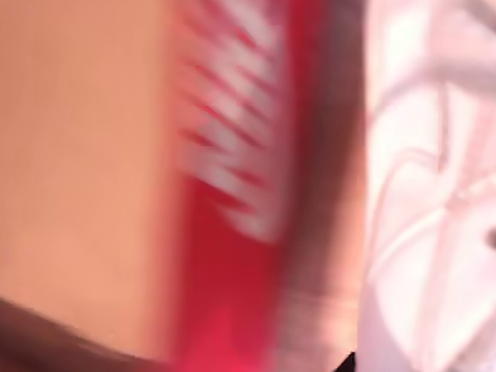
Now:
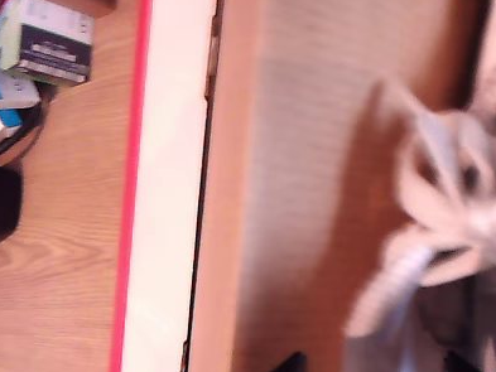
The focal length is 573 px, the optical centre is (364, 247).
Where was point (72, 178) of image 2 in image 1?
out of view
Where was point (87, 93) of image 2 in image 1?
out of view
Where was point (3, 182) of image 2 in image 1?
out of view
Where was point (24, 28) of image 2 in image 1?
out of view
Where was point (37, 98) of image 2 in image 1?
out of view
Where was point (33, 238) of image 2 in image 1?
out of view
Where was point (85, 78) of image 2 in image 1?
out of view
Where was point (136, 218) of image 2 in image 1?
out of view
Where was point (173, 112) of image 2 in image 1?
out of view
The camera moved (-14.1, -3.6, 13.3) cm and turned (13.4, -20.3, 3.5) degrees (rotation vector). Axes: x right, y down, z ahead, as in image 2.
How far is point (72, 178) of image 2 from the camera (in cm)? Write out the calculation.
In image 1: out of view, so can't triangulate
Estimated depth: about 45.1 cm
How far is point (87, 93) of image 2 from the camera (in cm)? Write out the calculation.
In image 1: out of view, so can't triangulate
Estimated depth: about 44.4 cm
